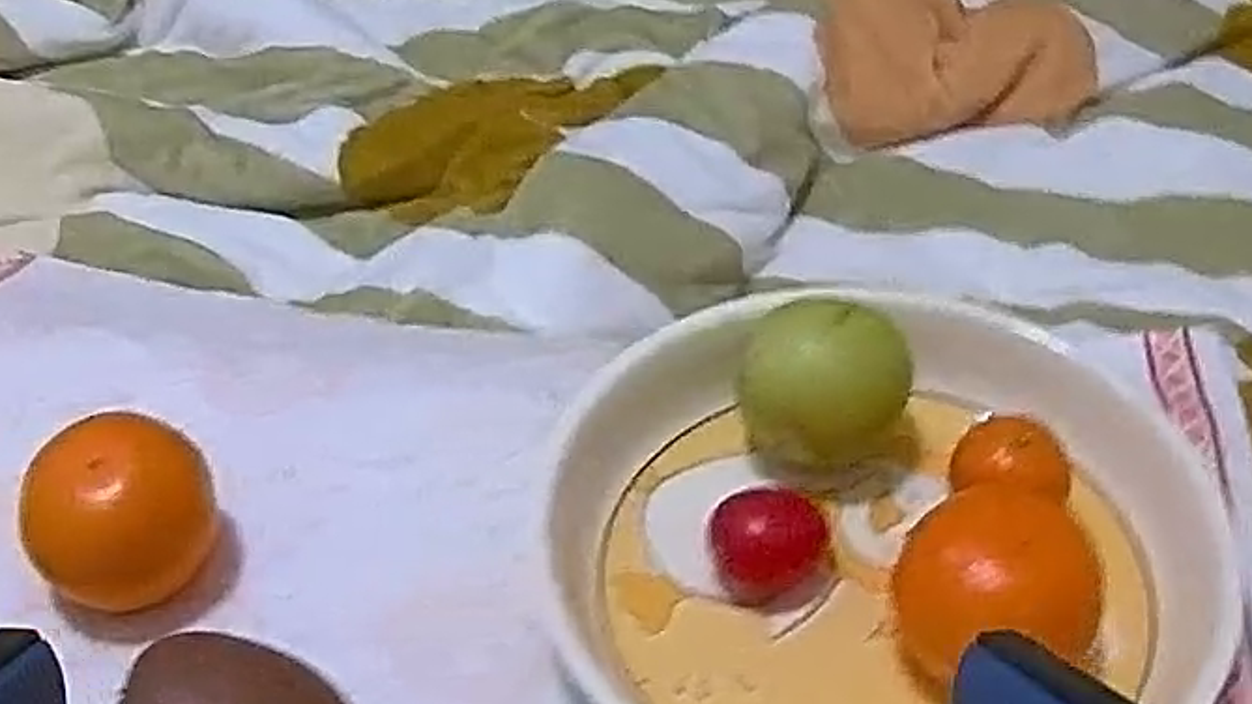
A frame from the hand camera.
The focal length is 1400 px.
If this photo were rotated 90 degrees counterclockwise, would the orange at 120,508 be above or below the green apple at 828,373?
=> below
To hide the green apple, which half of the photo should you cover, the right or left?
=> right
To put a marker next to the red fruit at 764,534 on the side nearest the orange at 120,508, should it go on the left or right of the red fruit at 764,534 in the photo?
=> left
